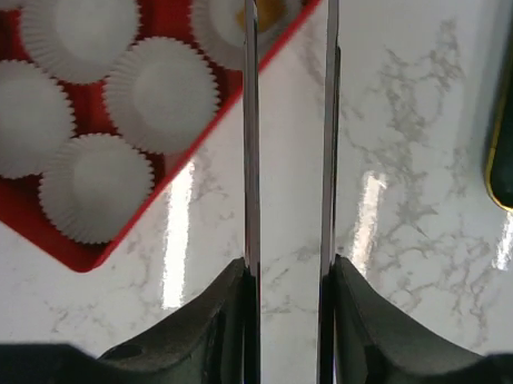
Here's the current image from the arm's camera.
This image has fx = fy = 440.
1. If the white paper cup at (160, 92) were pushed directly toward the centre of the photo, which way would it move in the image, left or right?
Right
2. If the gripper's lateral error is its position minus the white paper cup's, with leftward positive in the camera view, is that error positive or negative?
Negative
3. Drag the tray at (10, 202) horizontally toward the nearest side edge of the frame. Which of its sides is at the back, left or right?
Right
